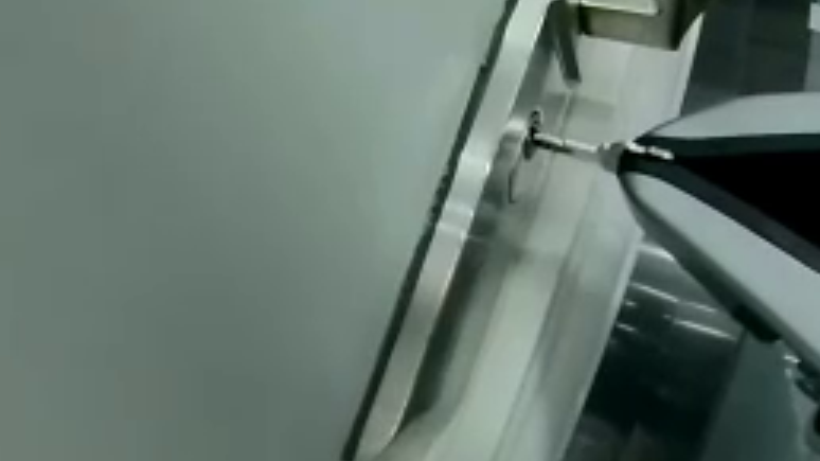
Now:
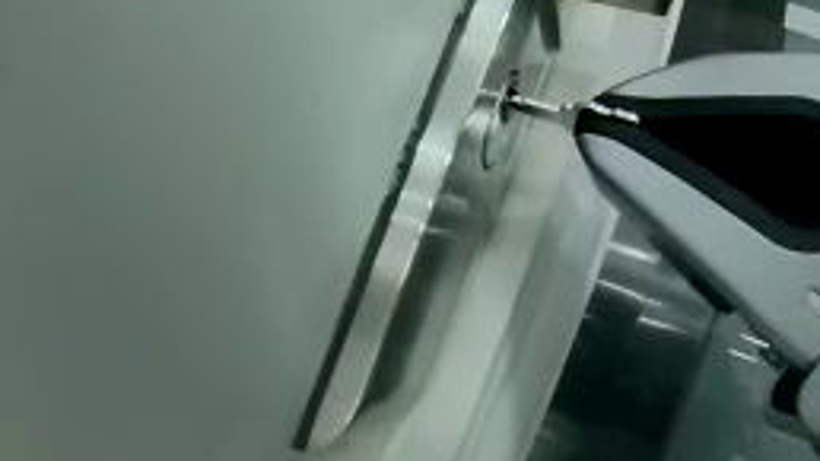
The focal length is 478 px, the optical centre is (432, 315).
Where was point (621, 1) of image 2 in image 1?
[636, 38]
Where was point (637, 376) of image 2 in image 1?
[672, 383]
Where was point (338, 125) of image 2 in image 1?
[375, 170]
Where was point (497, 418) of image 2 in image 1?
[530, 427]
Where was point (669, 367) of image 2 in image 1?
[703, 372]
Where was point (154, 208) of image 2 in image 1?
[225, 256]
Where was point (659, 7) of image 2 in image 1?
[672, 41]
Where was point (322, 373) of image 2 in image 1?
[370, 388]
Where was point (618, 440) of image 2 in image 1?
[655, 446]
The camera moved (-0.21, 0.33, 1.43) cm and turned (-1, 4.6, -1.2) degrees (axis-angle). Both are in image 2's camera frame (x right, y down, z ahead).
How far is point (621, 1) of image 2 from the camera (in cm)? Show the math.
Same point in image 1: (636, 38)
Lens distortion: too large to triangulate
Depth ≈ 15.8 cm
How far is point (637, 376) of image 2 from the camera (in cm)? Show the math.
Same point in image 1: (672, 383)
Lens distortion: too large to triangulate
Depth ≈ 55.3 cm
